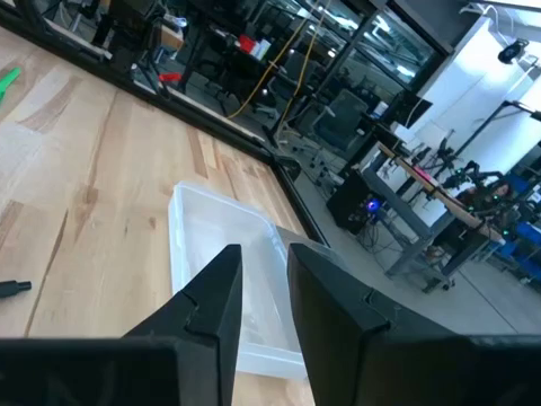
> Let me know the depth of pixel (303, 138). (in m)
about 4.266m
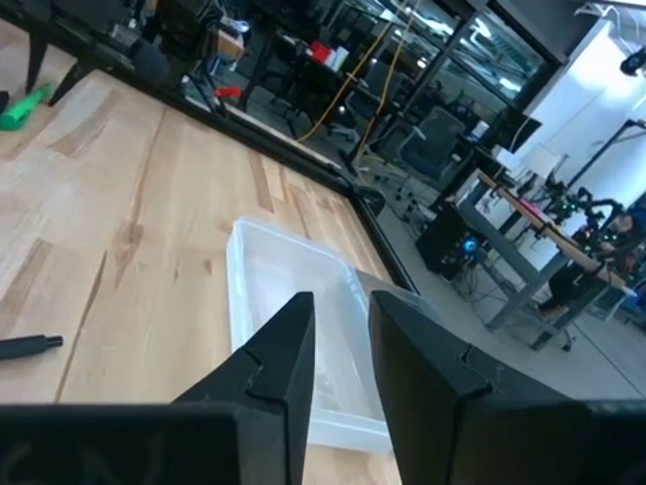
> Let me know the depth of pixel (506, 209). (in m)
about 3.491m
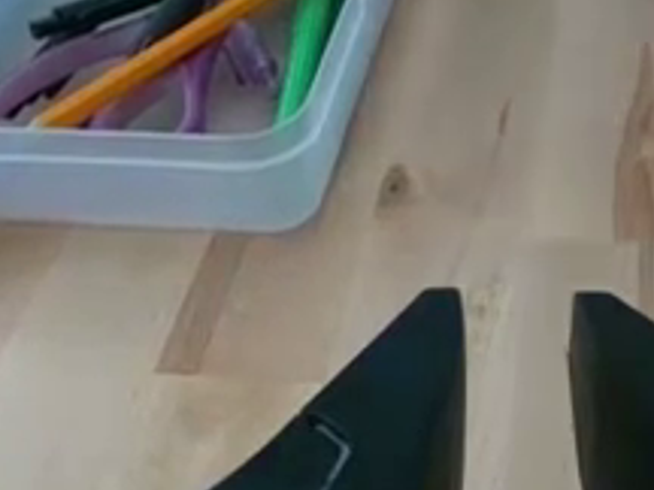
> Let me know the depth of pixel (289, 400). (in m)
about 0.233m
